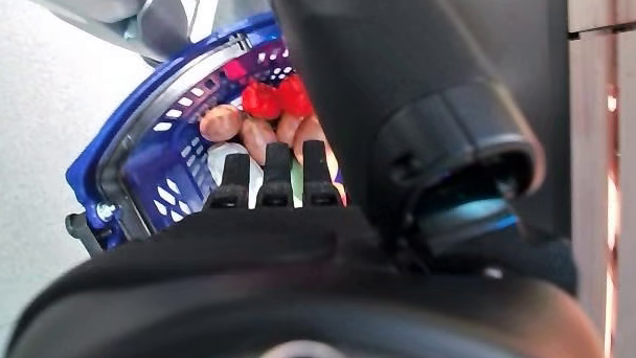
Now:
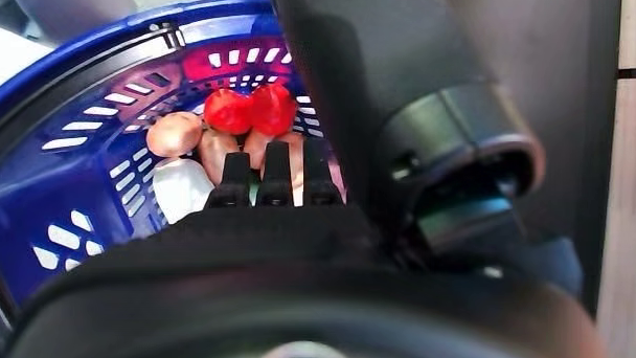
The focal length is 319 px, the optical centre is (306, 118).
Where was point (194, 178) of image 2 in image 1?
hidden
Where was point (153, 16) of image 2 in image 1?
[238, 29]
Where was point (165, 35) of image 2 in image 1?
[245, 41]
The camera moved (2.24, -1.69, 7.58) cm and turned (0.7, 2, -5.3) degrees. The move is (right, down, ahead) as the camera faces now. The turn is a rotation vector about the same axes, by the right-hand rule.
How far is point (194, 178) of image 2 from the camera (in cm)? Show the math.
Match in image 1: hidden, so can't triangulate
Depth ≈ 34.5 cm
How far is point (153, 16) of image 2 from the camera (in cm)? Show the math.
Match in image 1: (238, 29)
Lens distortion: small
Without the rotation = (238, 29) rotated by (-0.7, -2, 5.3) degrees = (235, 26)
Parallax in x = 235 - 153 = 82 px
Pixels from centre = 235 - 306 = -71 px
Depth = (focal length · move right - pixels from centre · move ahead) / parallax = (319 · 2.24 - (-71) · 7.58) / 82 = (714.56 - (-538.18)) / 82 = 1252.74 / 82 = 15.3 cm
